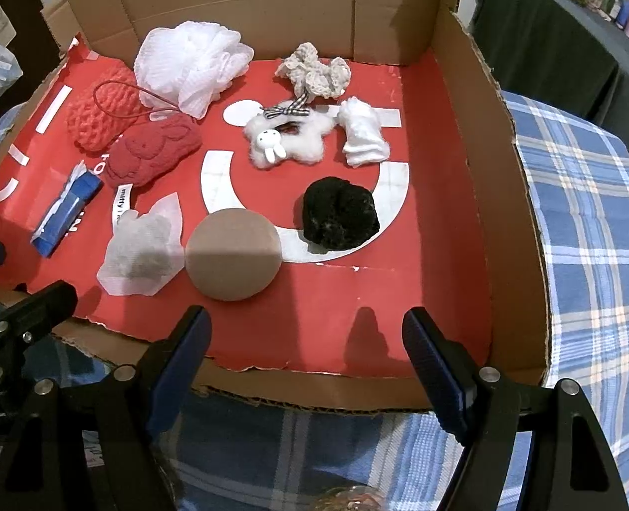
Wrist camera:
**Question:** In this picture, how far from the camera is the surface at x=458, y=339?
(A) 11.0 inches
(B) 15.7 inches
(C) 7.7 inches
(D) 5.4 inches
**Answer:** (D)

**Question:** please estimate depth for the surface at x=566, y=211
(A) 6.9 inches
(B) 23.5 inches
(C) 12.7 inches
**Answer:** (A)

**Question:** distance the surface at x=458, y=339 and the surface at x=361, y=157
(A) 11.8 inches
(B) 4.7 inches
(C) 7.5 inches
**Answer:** (B)

